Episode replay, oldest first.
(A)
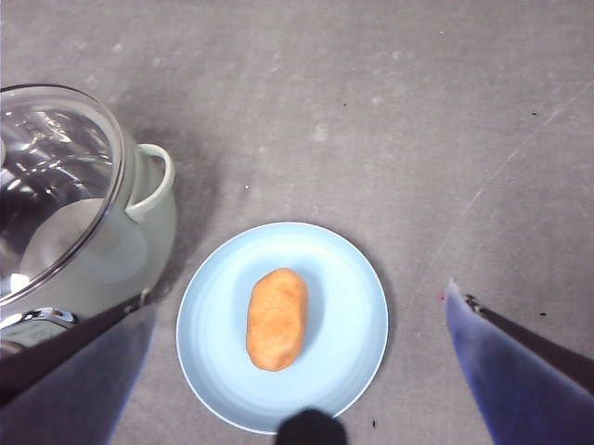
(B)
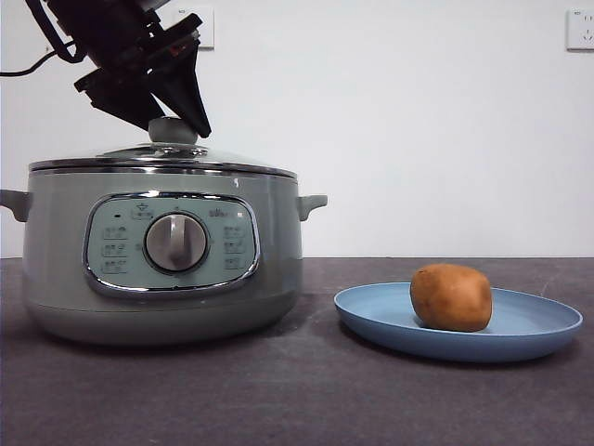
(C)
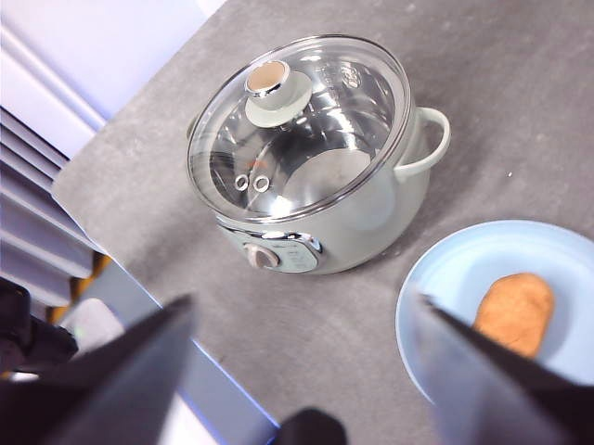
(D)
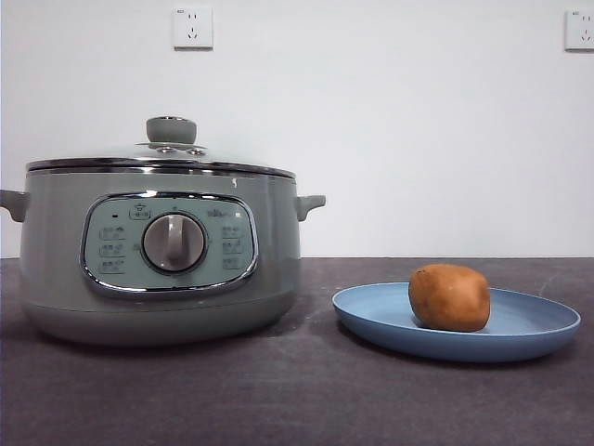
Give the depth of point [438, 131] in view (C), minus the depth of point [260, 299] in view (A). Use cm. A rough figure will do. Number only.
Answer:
15
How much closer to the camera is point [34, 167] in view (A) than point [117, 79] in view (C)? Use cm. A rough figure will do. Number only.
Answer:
92
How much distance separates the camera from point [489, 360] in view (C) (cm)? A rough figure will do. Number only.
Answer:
9
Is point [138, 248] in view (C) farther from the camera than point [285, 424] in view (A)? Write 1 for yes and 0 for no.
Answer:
1
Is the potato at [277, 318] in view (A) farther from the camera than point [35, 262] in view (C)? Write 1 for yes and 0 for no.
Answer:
0
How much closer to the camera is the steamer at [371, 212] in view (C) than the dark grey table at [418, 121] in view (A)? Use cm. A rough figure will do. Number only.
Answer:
13
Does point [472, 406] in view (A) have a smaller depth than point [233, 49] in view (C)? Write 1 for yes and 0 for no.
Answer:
1
